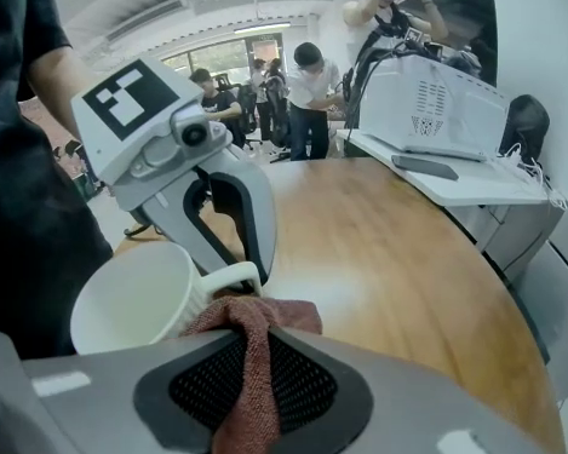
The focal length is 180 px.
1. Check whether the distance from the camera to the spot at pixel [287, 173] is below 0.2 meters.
no
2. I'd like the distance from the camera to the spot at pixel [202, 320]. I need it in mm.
98
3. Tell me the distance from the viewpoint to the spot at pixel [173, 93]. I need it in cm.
9.9
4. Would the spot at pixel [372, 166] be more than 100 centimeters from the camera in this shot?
no
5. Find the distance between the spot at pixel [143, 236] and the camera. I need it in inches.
10.8
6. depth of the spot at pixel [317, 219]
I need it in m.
0.297
